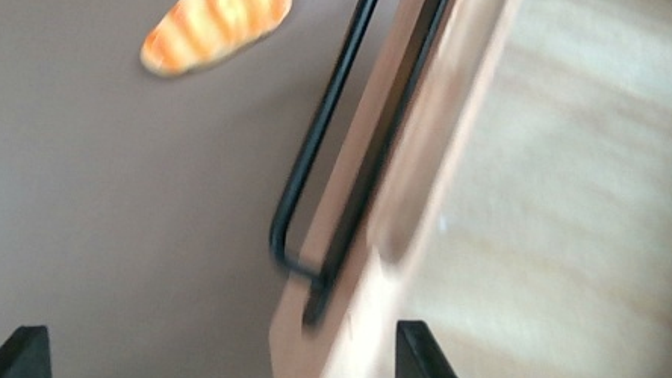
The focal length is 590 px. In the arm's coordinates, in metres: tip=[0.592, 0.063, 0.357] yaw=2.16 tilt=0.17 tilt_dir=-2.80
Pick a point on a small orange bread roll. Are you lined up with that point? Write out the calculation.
Small orange bread roll: pixel (220, 17)
Spot straight below the gripper: (230, 179)
Offset right in the image: about -0.007 m
Offset up in the image: about 0.135 m
Image right, in the arm's axes = (cos(yaw), sin(yaw)) = (cos(2.16), sin(2.16)) = (-0.556, 0.831)
Image up, in the arm's axes = (-sin(yaw), cos(yaw)) = (-0.831, -0.556)
Move = offset right * image right + offset up * image up = -0.007 * (-0.556, 0.831) + 0.135 * (-0.831, -0.556) = (-0.108, -0.081) m
New position = tip + move = (0.592, 0.063) + (-0.108, -0.081) = (0.484, -0.018) m
Length of the move = sqrt((-0.108)^2 + (-0.081)^2) = 0.135 m
Lined up (within 0.02 m)? 0.135 >= 0.02, so no
